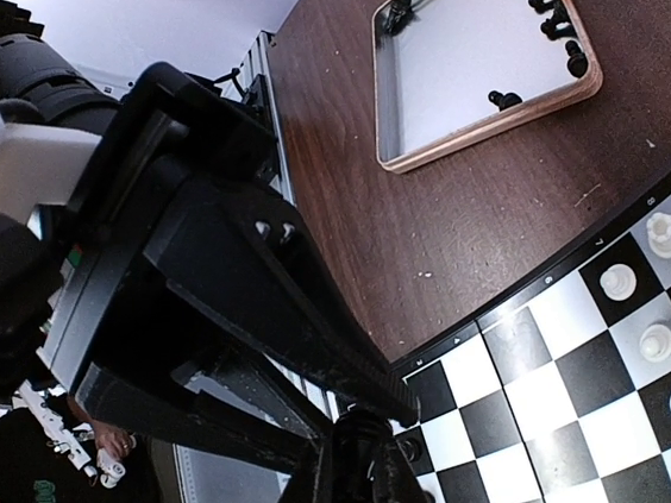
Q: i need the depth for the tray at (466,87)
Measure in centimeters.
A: It's 25.3 centimetres away.
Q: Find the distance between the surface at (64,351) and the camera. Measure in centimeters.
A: Depth: 8.7 centimetres.
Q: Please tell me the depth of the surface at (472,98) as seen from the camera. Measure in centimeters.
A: Approximately 24.7 centimetres.
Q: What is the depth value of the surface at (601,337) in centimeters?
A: It's 15.1 centimetres away.
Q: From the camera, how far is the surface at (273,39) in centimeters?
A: Around 55.6 centimetres.
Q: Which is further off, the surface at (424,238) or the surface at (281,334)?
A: The surface at (424,238) is more distant.
